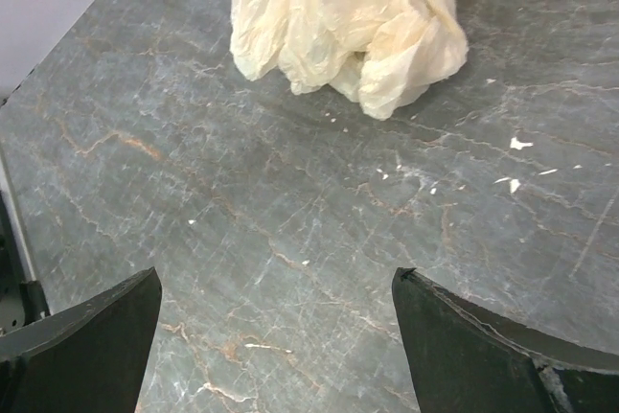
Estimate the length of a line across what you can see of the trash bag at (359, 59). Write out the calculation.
True span ~ 14.3 cm
Edges: (234, 59), (465, 59)
Span in the image = 465 - 234 = 231 px
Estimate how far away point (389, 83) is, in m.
0.22
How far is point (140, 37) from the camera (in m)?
0.44
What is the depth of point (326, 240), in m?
0.27
